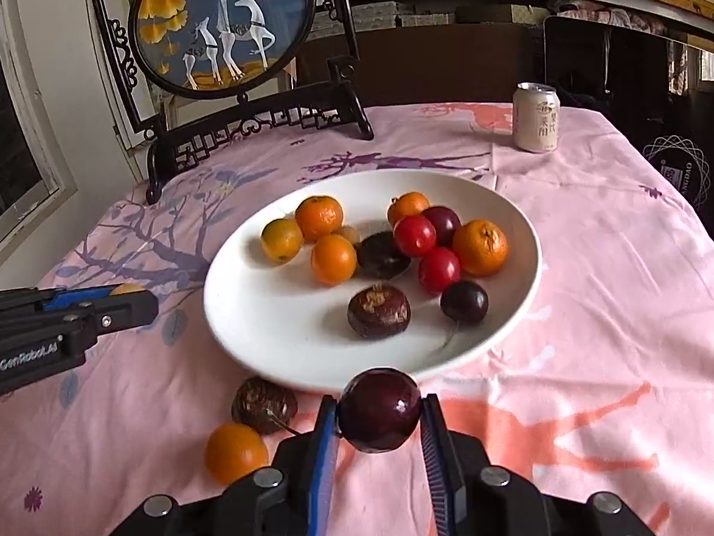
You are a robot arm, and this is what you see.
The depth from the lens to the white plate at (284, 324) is 26.5 cm.
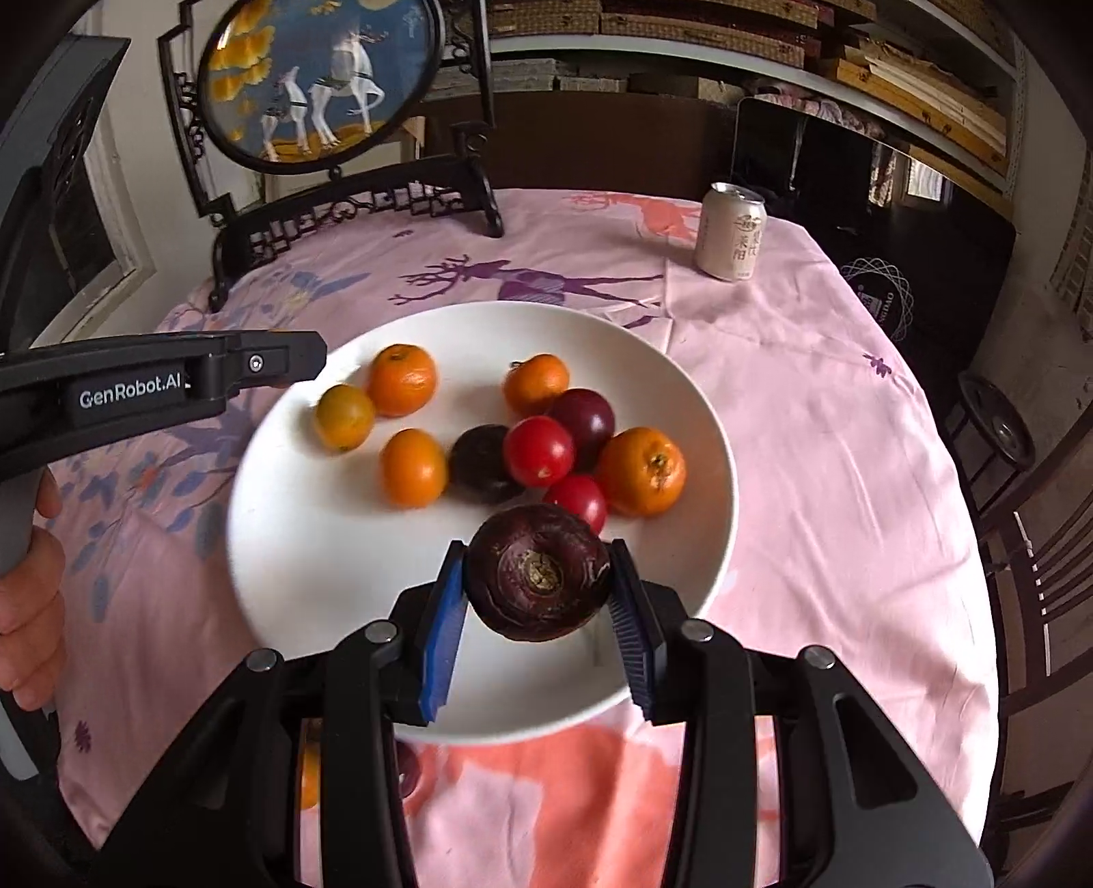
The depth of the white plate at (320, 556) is 18.7 cm.
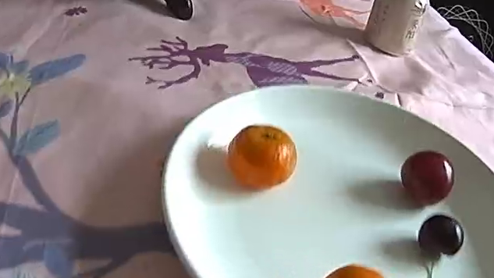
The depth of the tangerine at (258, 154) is 30.3 cm.
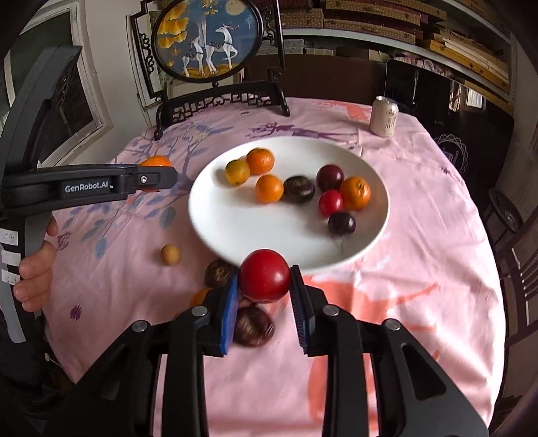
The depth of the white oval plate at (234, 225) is 25.0 cm.
